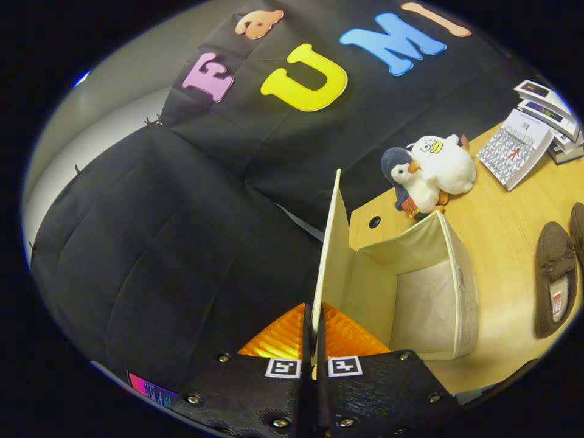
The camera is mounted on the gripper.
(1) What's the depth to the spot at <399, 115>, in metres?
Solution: 0.559 metres
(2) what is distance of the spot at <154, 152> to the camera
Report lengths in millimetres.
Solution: 753 millimetres
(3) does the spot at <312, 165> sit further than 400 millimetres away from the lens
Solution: yes
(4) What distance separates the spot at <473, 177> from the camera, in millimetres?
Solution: 340 millimetres
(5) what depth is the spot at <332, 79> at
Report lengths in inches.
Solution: 21.5 inches
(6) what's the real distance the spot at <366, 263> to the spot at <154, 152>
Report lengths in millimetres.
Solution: 1027 millimetres
